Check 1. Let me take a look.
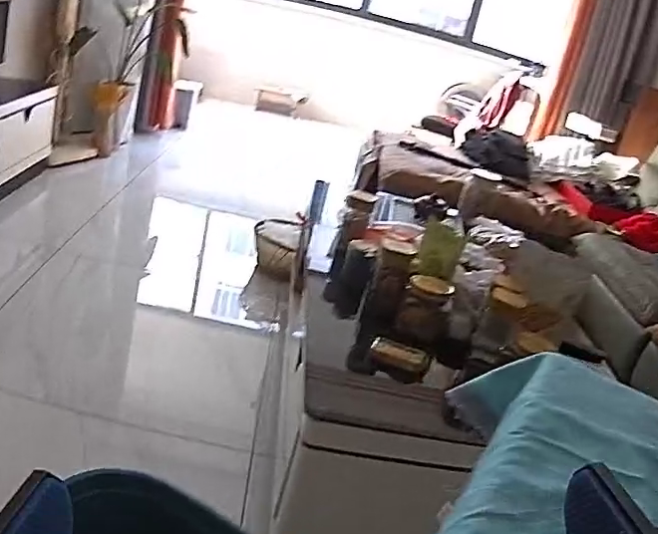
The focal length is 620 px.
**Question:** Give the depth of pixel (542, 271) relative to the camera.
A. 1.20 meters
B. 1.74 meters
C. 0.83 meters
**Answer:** A. 1.20 meters

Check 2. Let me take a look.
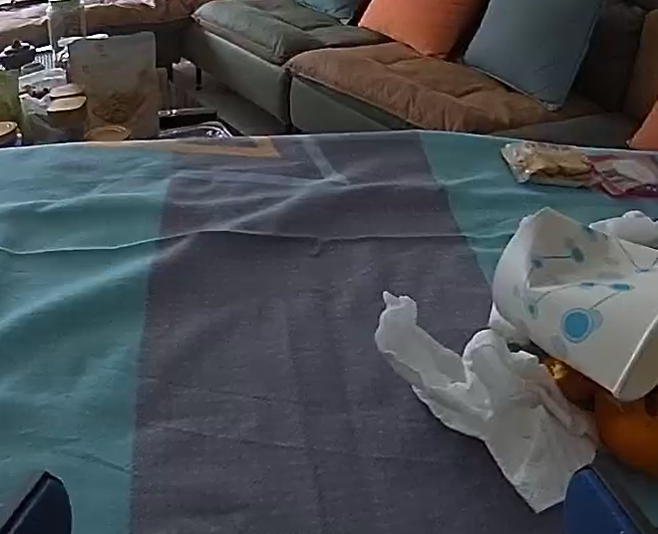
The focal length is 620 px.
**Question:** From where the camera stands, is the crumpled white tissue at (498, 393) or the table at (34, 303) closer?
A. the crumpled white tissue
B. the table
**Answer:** A. the crumpled white tissue

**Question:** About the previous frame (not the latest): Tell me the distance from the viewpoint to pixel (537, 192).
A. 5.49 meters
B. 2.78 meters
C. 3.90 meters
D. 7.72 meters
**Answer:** B. 2.78 meters

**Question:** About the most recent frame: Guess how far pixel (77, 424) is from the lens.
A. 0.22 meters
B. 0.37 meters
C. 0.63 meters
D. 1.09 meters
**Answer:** A. 0.22 meters

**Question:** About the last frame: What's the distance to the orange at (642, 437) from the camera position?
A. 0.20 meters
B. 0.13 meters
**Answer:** A. 0.20 meters

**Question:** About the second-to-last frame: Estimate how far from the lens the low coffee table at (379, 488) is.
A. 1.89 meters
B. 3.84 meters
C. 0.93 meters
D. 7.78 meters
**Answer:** C. 0.93 meters

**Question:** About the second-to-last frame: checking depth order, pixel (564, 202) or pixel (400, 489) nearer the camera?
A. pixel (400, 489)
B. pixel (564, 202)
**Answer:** A. pixel (400, 489)

